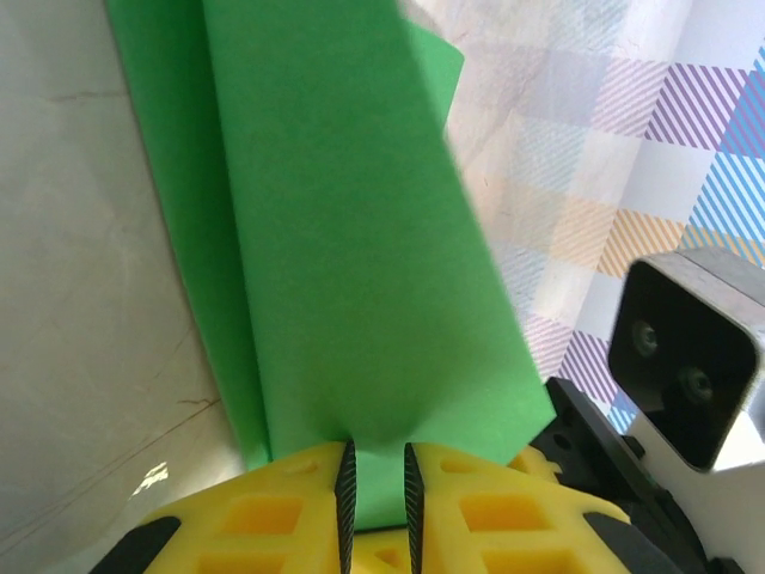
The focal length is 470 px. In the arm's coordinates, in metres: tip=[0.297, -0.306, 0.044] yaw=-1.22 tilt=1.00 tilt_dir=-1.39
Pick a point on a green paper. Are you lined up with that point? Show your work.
Green paper: at (346, 239)
Spot straight below the gripper: (355, 453)
Offset right in the picture: about 0.005 m
Offset up in the picture: about 0.046 m
Picture right, in the arm's axes = (cos(yaw), sin(yaw)) = (cos(-1.22), sin(-1.22)) = (0.344, -0.939)
Picture up, in the arm's axes = (-sin(yaw), cos(yaw)) = (0.939, 0.344)
Move = offset right * picture right + offset up * picture up = 0.005 * (0.344, -0.939) + 0.046 * (0.939, 0.344) = (0.045, 0.011) m
Target = tip + move = (0.297, -0.306) + (0.045, 0.011) = (0.342, -0.295) m
Length of the move = sqrt(0.045^2 + 0.011^2) = 0.046 m
Lined up (within 0.02 m)? 0.046 >= 0.02, so no
